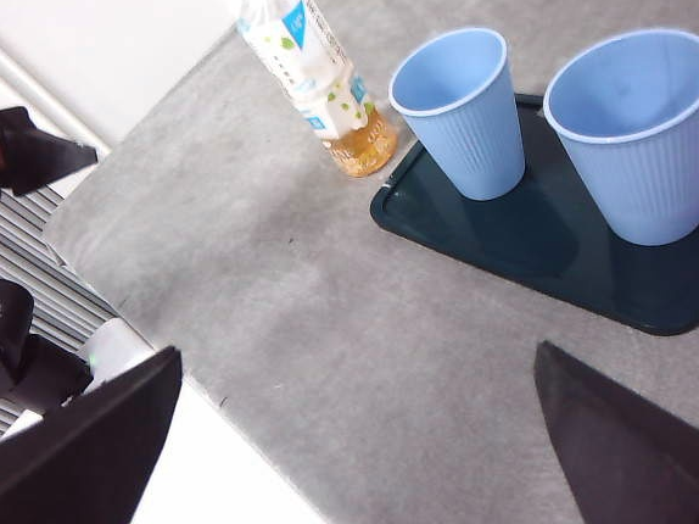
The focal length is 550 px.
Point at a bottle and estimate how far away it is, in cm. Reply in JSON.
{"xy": [281, 23], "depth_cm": 39.3}
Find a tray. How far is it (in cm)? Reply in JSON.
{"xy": [541, 237], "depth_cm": 38.3}
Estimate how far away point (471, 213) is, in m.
0.426
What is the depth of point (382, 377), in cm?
38.2
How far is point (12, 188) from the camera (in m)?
0.400
